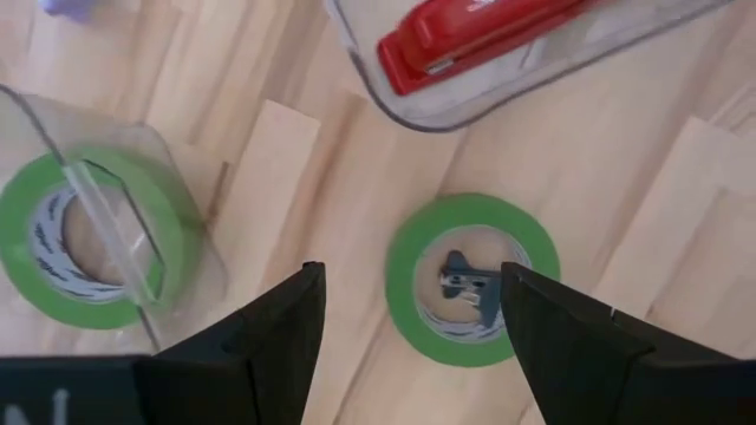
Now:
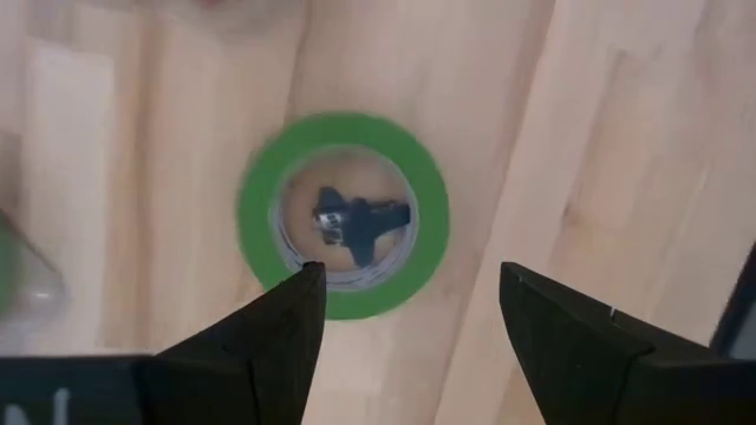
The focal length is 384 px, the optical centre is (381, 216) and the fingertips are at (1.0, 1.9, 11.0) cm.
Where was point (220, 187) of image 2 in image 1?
[371, 236]
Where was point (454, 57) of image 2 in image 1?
[583, 168]
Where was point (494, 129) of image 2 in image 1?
[604, 229]
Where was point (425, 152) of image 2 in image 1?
[547, 237]
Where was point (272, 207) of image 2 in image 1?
[419, 264]
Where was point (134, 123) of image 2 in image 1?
[319, 173]
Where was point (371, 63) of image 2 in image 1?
[515, 162]
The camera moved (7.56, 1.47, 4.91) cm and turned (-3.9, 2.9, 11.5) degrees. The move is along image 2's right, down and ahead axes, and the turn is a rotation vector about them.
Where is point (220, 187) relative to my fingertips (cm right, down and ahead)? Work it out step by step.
Same point in image 1: (371, 236)
Lens distortion: small
Without the rotation = (371, 236) rotated by (3.9, -2.9, -11.5) degrees = (353, 214)
Parallax in x = 353 − 220 = 133 px
Pixels from centre = 353 − 381 = -28 px
Depth = (focal length × move right − pixels from centre × move ahead) ÷ parallax = (384 × 7.56 − (-28) × 4.91) ÷ 133 = (2903.04 − (-137.48)) ÷ 133 = 3040.52 ÷ 133 = 22.9 cm
Right of the camera = (x − centre x) × depth ÷ focal length = (220 − 381) × 22.9 ÷ 384 = -9.6 cm
Down from the camera = (y − centre y) × depth ÷ focal length = (187 − 216) × 22.9 ÷ 384 = -1.7 cm
From the fingertips = (right, down, depth) − fingertips = (-9.6, -1.7, 22.9) − (1.0, 1.9, 11.0) = (-10.6, -3.6, 11.9) cm
Is that point where the fingertips would close? no
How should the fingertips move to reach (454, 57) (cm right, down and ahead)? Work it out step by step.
Same point in image 1: (583, 168)
Lens distortion: small
Without the rotation = (583, 168) rotated by (3.9, -2.9, -11.5) degrees = (546, 106)
Parallax in x = 546 − 454 = 92 px
Pixels from centre = 546 − 381 = 165 px
Depth = (focal length × move right − pixels from centre × move ahead) ÷ parallax = (384 × 7.56 − 165 × 4.91) ÷ 92 = (2903.04 − 810.15) ÷ 92 = 2092.89 ÷ 92 = 22.7 cm
Right of the camera = (x − centre x) × depth ÷ focal length = (454 − 381) × 22.7 ÷ 384 = 4.3 cm
Down from the camera = (y − centre y) × depth ÷ focal length = (57 − 216) × 22.7 ÷ 384 = -9.4 cm
From the fingertips = (right, down, depth) − fingertips = (4.3, -9.4, 22.7) − (1.0, 1.9, 11.0) = (3.3, -11.3, 11.7) cm
Is that point where the fingertips would close? no
